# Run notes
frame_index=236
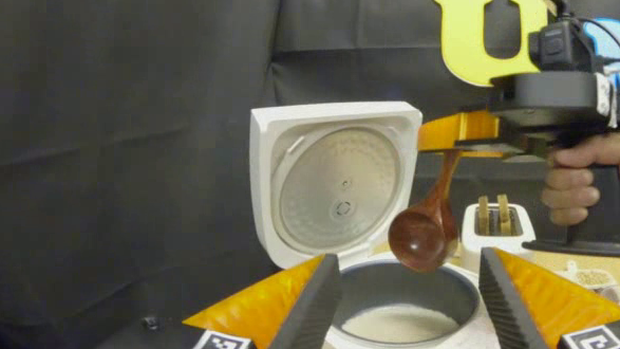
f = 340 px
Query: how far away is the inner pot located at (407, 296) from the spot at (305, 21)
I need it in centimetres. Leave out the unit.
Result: 91.9
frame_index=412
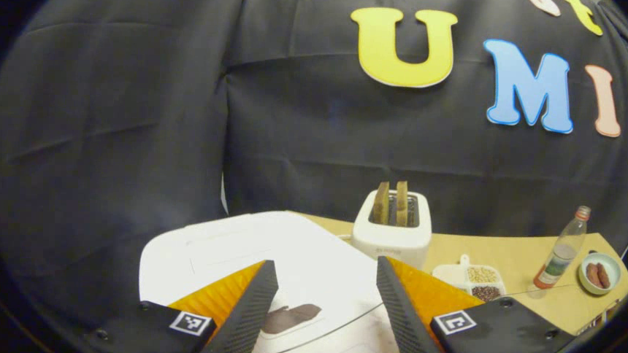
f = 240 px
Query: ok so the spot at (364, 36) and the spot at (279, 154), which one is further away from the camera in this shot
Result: spot at (279, 154)
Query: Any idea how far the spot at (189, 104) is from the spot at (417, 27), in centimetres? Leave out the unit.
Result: 81.7
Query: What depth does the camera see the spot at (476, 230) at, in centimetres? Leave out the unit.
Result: 63.3
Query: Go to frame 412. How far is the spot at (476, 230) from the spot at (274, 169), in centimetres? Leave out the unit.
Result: 77.1
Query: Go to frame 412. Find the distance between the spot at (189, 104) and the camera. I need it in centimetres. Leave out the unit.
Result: 69.7
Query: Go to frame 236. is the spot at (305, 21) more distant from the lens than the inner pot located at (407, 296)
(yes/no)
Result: Yes.
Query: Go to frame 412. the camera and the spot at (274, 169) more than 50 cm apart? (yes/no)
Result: Yes.
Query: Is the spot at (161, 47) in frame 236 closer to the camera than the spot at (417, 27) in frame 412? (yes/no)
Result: No.
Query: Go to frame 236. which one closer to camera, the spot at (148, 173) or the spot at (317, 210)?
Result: spot at (317, 210)
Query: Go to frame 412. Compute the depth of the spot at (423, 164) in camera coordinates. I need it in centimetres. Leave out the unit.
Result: 65.3
